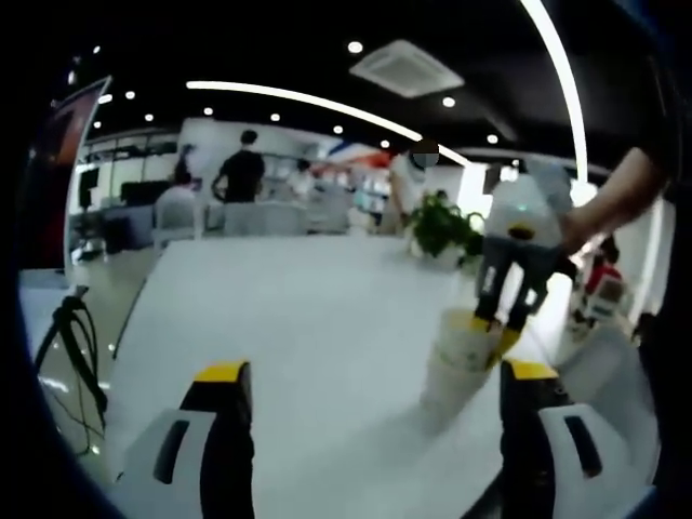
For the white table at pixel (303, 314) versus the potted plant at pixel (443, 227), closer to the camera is the white table.
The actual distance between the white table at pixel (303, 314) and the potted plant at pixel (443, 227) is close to 65.3cm.
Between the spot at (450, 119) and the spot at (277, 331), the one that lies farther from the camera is the spot at (450, 119).
